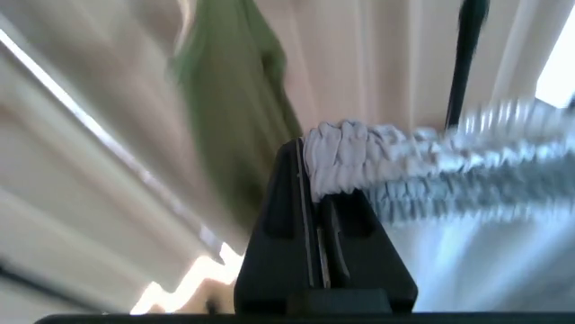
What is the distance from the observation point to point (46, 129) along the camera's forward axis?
51.4 centimetres

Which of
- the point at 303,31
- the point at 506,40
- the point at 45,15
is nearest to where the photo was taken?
the point at 45,15

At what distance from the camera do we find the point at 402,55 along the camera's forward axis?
70.8cm

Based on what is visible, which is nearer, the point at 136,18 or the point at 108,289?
the point at 136,18

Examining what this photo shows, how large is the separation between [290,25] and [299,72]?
104 mm

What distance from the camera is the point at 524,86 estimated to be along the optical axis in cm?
95.7

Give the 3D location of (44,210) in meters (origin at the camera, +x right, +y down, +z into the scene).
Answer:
(-0.521, 0.107, 0.625)

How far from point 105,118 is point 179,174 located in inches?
7.97

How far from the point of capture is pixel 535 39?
83.7cm

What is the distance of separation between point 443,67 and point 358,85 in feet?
0.853

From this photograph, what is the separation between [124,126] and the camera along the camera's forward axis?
56.9cm

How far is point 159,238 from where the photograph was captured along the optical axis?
80.5 centimetres

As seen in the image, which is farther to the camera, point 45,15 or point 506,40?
point 506,40

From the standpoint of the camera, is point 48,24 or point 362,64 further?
point 362,64

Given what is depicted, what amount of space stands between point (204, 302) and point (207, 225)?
1.161ft

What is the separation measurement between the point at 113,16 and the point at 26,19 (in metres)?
0.113

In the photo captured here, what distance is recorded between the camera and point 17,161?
0.546 metres

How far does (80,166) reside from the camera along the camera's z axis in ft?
1.917

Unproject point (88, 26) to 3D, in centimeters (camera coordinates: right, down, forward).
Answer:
(-30.5, -20.9, 44.9)

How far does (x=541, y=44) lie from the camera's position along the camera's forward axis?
33.78 inches

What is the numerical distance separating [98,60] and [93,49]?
0.058ft

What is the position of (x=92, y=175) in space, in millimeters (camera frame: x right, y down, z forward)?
(-403, 30, 605)

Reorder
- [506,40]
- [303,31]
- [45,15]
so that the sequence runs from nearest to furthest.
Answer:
[45,15] < [303,31] < [506,40]
